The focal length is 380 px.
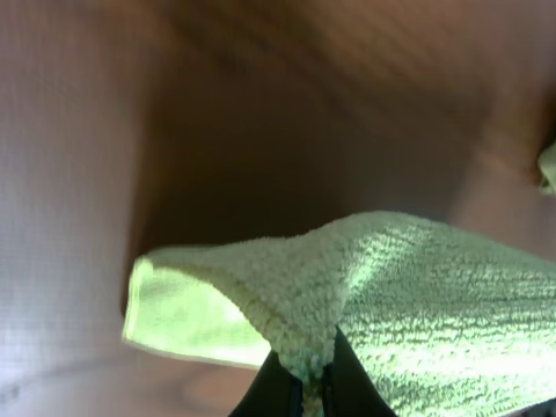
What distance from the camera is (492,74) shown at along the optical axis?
34.4cm

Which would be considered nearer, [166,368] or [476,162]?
[166,368]

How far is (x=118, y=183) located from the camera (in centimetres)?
20.5

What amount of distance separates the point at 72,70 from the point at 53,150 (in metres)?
0.04

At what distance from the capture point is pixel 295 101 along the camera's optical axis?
0.24 m

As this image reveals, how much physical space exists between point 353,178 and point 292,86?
9.1cm

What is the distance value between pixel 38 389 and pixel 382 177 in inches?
10.68

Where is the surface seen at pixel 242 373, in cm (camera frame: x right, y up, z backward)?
(-2.7, -13.0, -29.8)

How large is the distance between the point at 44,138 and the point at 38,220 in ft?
0.13

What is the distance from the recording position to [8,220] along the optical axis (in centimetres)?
18.5

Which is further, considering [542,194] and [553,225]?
[553,225]

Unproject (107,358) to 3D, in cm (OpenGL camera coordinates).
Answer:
(-10.3, -9.1, -23.4)

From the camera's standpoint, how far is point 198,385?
27.8cm

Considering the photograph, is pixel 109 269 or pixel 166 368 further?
pixel 166 368

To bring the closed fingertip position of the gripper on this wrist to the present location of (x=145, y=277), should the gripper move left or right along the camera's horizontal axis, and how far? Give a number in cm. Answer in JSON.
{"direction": "left", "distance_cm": 8.2}

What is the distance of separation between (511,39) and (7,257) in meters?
0.43

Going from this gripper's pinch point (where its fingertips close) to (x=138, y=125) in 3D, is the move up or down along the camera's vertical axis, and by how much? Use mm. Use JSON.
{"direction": "up", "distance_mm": 77}

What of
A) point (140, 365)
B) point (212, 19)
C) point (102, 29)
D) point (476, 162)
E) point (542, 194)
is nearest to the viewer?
point (102, 29)

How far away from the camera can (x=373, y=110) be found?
0.28m

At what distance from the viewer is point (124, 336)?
0.772ft

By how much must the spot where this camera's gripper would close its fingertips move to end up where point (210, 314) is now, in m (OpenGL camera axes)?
(-0.048, -0.033, -0.145)

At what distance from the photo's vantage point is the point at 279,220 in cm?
26.8

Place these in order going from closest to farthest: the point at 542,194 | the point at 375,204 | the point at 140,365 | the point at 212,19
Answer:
the point at 212,19
the point at 140,365
the point at 375,204
the point at 542,194

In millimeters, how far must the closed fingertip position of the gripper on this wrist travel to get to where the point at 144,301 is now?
158

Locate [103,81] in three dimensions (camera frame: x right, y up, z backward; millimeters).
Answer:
(-83, 61, -186)

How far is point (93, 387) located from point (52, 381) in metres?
0.02

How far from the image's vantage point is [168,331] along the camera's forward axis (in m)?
0.24
